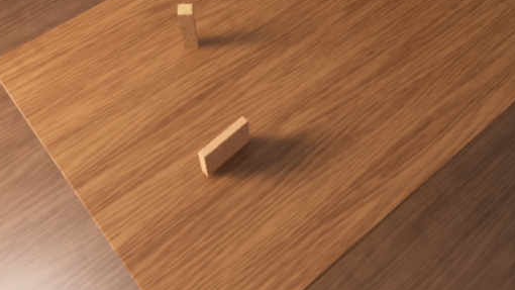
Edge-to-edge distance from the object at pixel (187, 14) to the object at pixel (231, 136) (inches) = 6.5
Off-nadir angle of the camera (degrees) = 28
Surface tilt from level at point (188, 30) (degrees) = 90
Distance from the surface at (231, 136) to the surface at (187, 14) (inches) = 7.5
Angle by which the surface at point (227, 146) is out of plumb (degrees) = 1
